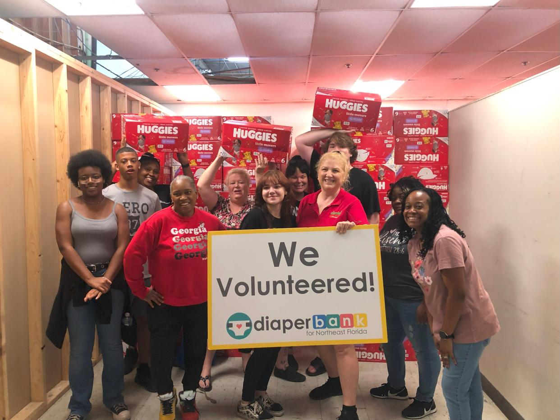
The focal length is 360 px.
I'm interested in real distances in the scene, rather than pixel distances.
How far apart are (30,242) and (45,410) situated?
1.05m

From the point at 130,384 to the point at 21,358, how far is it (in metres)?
0.74

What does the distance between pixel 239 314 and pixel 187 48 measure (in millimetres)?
3706

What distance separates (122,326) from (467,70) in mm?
5569

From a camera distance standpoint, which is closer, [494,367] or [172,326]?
[172,326]

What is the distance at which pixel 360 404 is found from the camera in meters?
2.35

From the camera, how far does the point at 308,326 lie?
1.78m

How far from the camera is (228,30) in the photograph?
391cm

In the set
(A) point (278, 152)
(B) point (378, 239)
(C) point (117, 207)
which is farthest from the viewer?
(A) point (278, 152)

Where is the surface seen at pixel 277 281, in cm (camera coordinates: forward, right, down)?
(179, -1, 36)

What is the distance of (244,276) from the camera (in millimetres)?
1788

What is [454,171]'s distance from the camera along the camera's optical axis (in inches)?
113

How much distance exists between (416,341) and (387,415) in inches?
21.2

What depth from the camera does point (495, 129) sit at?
231cm

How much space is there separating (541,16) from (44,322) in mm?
5091

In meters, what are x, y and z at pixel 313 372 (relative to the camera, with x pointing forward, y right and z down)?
(2.71, 0.25, 1.22)

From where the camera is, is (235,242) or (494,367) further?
(494,367)

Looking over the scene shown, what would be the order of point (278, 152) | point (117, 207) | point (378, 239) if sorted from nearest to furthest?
point (378, 239)
point (117, 207)
point (278, 152)

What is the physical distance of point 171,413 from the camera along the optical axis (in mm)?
2033

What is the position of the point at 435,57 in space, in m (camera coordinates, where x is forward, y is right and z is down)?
(4.72, 2.03, -2.00)

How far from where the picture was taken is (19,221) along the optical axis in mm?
2141

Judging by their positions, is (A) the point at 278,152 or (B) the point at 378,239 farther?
(A) the point at 278,152

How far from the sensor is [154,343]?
6.50ft
